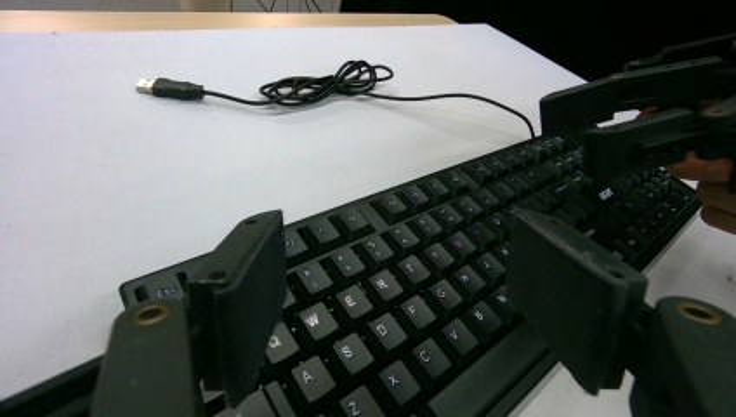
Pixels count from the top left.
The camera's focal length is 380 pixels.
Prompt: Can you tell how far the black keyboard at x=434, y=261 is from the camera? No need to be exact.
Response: 0.19 meters.

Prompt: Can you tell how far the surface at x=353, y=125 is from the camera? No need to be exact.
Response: 0.31 meters.

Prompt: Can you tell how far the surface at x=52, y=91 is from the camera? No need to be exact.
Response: 0.25 meters.

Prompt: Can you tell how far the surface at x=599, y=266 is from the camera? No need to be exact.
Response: 0.07 meters.

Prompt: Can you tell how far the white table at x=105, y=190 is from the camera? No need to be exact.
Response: 0.20 meters.

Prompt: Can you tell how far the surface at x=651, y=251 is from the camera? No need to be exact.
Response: 0.26 meters.

